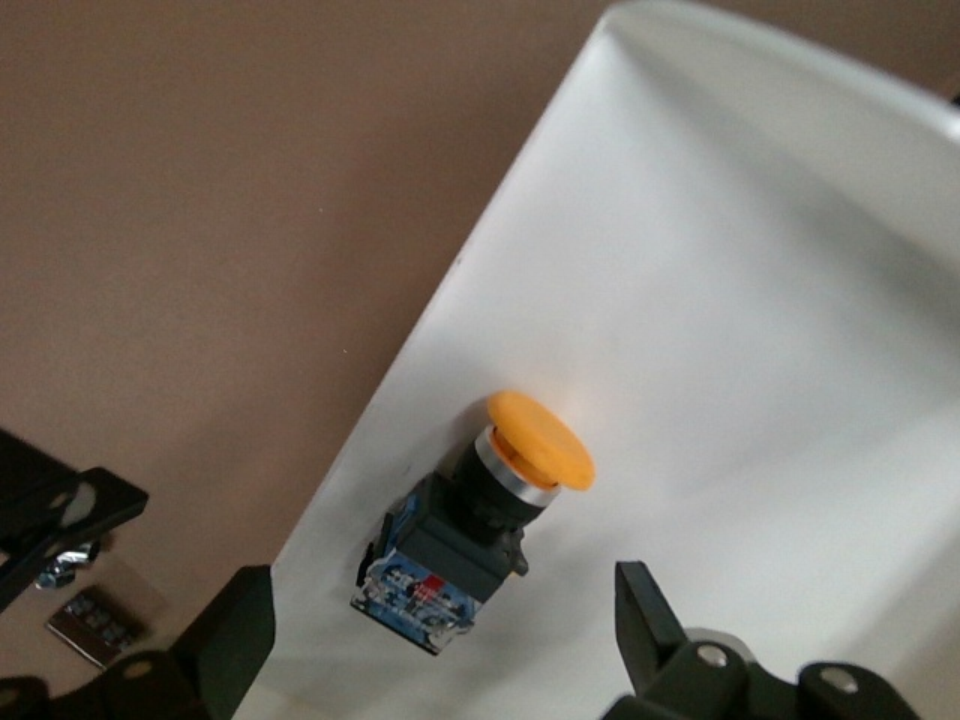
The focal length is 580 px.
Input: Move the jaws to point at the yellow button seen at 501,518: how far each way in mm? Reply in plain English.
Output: Aiming the tool tip at the yellow button seen at 501,518 without moving forward requires 17 millimeters to the right and 5 millimeters up.
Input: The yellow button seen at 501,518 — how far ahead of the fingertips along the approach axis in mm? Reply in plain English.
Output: Only counting the approach direction, the yellow button seen at 501,518 is forward of the fingertip plane by 27 millimeters.
